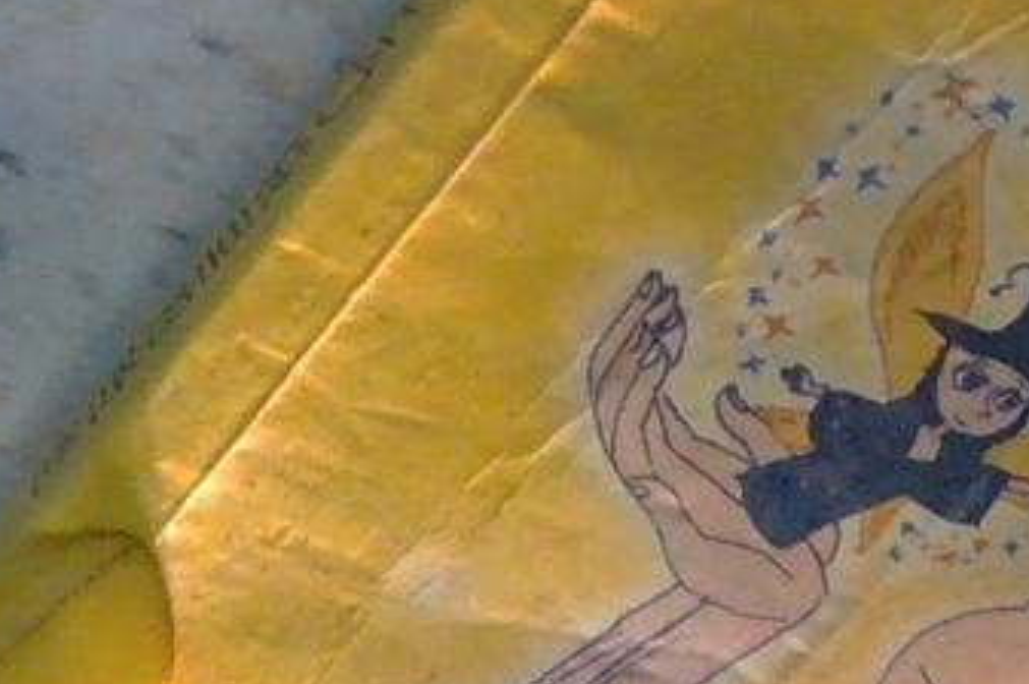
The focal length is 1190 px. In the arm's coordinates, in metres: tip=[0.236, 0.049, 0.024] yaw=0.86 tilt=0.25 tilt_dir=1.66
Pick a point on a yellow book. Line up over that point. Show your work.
Yellow book: at (917, 178)
Where the gripper would land: (614, 604)
Gap right in the image ≈ 0.022 m
Gap up in the image ≈ 0.034 m
Image right, in the arm's axes = (cos(yaw), sin(yaw)) = (cos(0.86), sin(0.86)) = (0.652, 0.758)
Image up, in the arm's axes = (-sin(yaw), cos(yaw)) = (-0.758, 0.652)
Move = gap right * image right + gap up * image up = 0.022 * (0.652, 0.758) + 0.034 * (-0.758, 0.652) = (-0.011, 0.039) m
New position = tip + move = (0.236, 0.049) + (-0.011, 0.039) = (0.225, 0.088) m
Distance to move = sqrt((-0.011)^2 + 0.039^2) = 0.041 m
Lined up before the move (within 0.02 m)? 0.041 >= 0.02, so no
